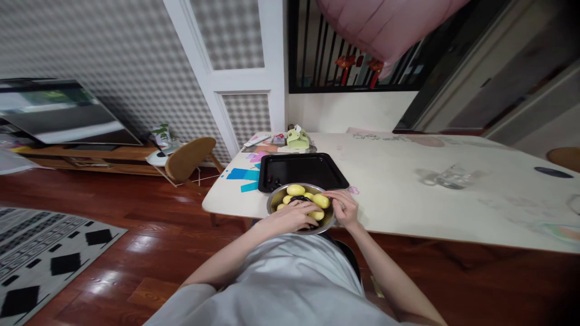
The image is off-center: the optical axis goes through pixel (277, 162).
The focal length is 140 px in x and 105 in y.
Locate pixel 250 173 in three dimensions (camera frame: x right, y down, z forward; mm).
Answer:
(-120, 67, 639)

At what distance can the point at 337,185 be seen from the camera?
528mm

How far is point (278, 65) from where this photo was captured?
34.04 inches

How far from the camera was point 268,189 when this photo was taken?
0.541 metres

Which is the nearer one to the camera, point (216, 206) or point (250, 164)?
point (216, 206)

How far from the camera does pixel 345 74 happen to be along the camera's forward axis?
3.579ft

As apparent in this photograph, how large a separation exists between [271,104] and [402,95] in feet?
3.610

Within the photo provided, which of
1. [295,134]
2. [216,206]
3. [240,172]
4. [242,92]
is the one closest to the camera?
[216,206]

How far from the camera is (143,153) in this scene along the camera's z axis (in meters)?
1.616

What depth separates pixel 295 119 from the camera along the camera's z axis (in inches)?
56.60

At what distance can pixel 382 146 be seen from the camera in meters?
0.806

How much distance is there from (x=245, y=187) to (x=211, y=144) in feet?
1.759

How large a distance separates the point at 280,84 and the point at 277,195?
0.959 metres

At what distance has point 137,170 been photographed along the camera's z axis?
1715 millimetres

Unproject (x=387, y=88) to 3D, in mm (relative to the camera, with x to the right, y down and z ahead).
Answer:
(873, -769, 1127)

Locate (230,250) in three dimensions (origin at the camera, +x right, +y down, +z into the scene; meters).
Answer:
(-0.102, 0.257, 0.310)

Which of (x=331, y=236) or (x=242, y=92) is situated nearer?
(x=331, y=236)

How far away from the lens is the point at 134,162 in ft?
5.477

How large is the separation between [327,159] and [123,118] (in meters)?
2.061

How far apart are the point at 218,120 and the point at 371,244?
4.563ft

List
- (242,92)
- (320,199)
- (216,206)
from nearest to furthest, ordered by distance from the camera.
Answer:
(320,199) < (216,206) < (242,92)

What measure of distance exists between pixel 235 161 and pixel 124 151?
175.0 centimetres
